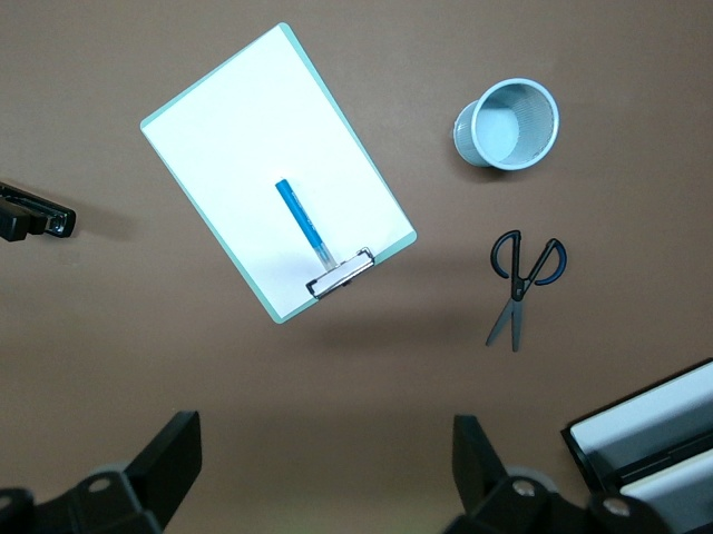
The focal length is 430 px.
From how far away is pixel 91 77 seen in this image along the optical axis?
52.4cm

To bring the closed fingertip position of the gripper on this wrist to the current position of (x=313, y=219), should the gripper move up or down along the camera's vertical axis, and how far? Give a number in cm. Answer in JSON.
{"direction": "up", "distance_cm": 12.3}

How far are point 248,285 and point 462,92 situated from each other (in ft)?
1.197

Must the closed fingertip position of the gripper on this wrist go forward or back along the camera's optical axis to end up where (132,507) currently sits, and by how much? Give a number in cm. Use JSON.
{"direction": "back", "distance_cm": 6.4}

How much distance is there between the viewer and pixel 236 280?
0.571m

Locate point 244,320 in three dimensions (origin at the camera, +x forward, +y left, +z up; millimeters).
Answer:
(582, 155, -70)

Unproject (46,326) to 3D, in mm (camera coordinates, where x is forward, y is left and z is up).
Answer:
(585, 429, -79)

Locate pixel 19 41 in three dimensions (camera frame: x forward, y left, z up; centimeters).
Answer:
(51.7, 40.9, 27.4)

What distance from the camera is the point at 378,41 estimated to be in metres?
0.515

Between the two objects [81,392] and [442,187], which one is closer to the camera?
[442,187]

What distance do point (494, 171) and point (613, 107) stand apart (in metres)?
0.163

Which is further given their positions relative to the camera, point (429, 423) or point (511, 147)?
point (429, 423)

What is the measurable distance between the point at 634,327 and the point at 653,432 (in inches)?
5.73

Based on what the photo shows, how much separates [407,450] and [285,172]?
0.421m

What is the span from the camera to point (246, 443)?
61.7 centimetres

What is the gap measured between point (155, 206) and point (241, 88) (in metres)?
0.186

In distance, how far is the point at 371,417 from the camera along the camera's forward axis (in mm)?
608

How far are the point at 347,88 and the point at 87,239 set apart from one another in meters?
0.390

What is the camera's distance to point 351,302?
0.576m

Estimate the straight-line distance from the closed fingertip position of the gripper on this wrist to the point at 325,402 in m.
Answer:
0.460

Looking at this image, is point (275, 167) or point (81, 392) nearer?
point (275, 167)

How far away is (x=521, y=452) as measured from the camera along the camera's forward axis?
2.020 ft

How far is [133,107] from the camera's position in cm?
53.0

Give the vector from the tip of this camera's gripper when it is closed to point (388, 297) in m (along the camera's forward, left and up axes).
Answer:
(0.411, -0.049, 0.022)

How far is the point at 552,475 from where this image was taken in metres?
0.623
